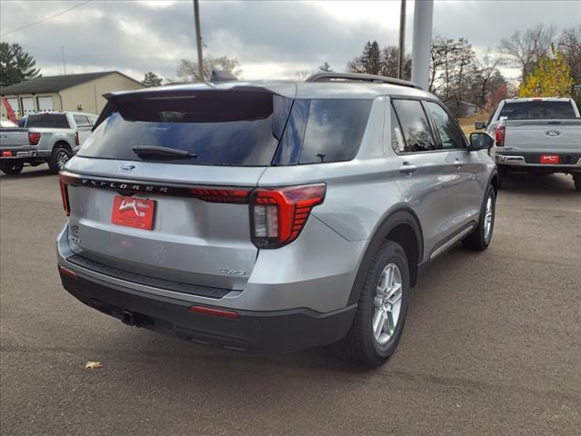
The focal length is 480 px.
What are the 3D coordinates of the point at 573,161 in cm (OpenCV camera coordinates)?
(512, -103, 864)

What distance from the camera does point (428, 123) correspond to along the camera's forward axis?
390 centimetres

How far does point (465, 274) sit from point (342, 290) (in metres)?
2.73

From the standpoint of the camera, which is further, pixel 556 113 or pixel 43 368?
pixel 556 113

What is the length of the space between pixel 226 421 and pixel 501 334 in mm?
2107

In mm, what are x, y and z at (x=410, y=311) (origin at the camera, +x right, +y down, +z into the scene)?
(995, 770, 3951)

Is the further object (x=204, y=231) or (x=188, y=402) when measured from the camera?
(x=188, y=402)

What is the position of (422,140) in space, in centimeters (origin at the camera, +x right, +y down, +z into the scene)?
(102, -60, 368)

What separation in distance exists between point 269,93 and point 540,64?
91.8 ft

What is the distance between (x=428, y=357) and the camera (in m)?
3.19

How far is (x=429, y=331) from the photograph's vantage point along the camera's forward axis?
3574 millimetres

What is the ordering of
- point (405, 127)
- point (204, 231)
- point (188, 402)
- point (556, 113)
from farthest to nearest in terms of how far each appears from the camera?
1. point (556, 113)
2. point (405, 127)
3. point (188, 402)
4. point (204, 231)

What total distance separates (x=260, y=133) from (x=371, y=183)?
0.75 meters

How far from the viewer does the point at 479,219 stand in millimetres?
5086

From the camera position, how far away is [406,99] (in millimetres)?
3539

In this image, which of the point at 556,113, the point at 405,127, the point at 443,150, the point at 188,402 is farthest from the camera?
the point at 556,113

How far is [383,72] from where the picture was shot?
58719 mm

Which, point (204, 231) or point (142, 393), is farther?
point (142, 393)

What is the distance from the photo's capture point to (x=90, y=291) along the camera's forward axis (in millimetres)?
2820

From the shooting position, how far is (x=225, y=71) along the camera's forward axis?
11.0ft

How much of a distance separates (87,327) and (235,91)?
7.87ft

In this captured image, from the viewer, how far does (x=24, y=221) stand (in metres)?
7.81

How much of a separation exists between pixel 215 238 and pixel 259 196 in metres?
0.32
